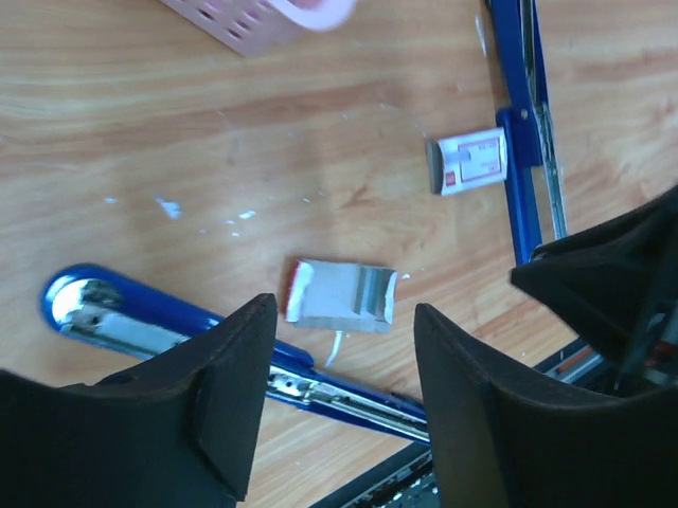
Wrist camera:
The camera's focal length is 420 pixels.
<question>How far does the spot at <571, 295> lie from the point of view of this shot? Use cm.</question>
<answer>22 cm</answer>
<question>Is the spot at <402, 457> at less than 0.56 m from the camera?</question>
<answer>Yep</answer>
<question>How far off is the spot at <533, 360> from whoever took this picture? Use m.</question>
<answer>0.39 m</answer>
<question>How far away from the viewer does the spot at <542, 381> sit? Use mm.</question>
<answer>78 mm</answer>
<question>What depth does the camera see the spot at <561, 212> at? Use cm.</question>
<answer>33 cm</answer>
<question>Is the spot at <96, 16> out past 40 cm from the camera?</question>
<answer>Nope</answer>
